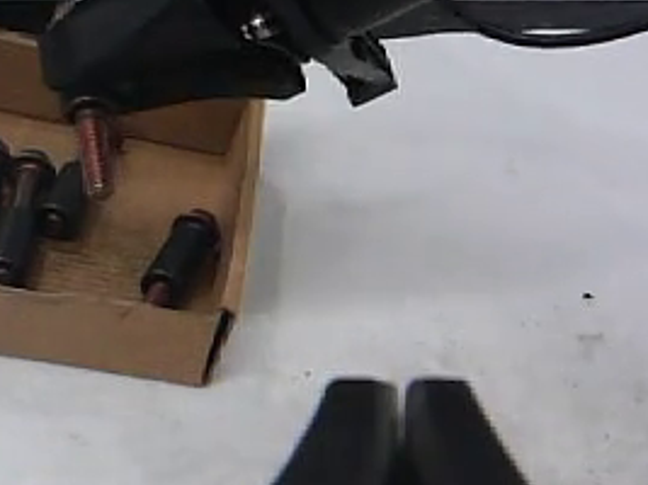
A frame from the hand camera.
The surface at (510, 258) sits 561 millimetres from the camera.
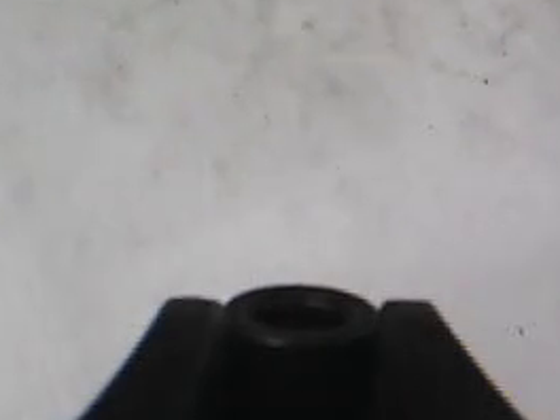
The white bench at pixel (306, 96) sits 318 millimetres from the camera.
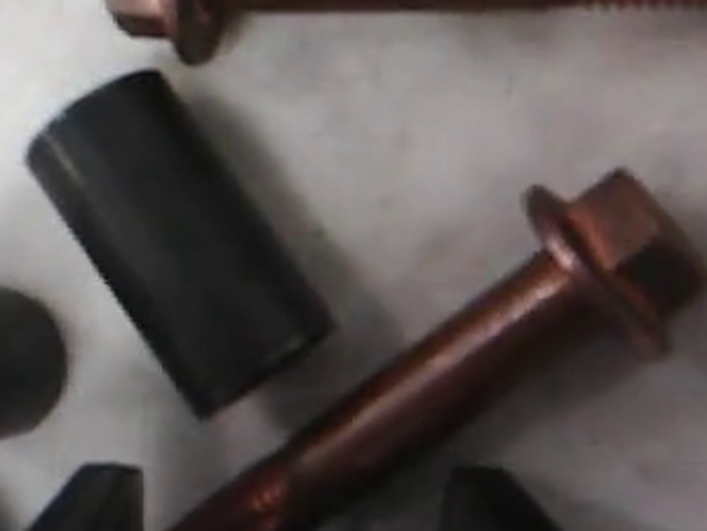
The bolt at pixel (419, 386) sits 112 millimetres from the camera.
